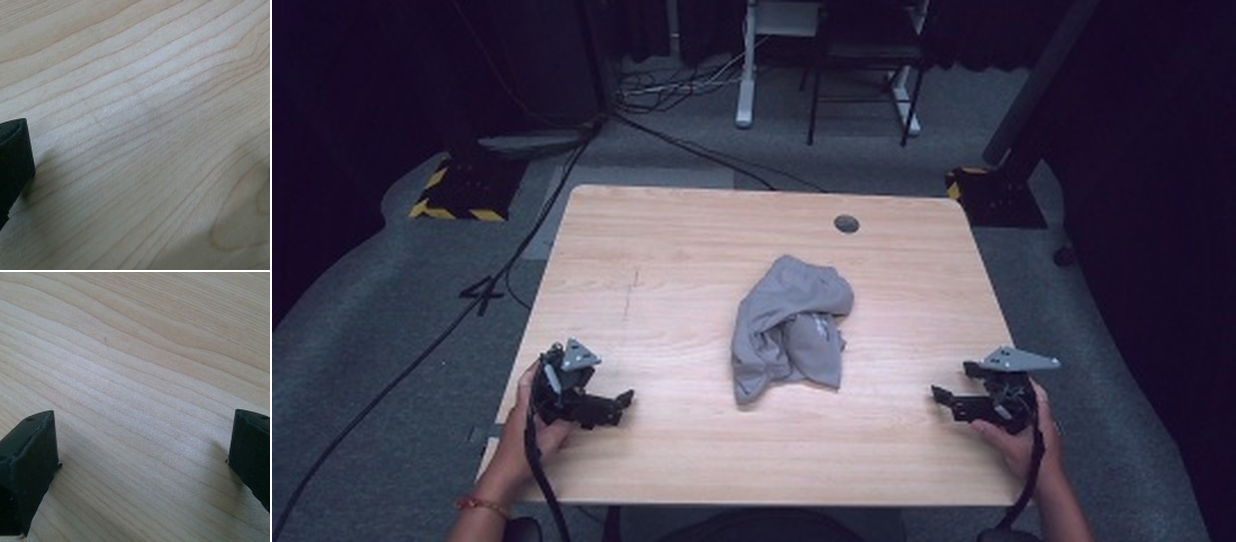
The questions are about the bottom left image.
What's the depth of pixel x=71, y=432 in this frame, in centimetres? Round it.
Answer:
~14 centimetres
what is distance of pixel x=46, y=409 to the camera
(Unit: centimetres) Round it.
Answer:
~15 centimetres
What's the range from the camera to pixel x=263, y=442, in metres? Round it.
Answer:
~0.08 metres
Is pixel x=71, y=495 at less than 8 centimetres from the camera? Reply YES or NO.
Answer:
NO
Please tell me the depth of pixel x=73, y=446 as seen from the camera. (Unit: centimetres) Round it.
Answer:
~14 centimetres
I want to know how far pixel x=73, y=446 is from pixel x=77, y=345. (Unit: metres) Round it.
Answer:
~0.07 metres
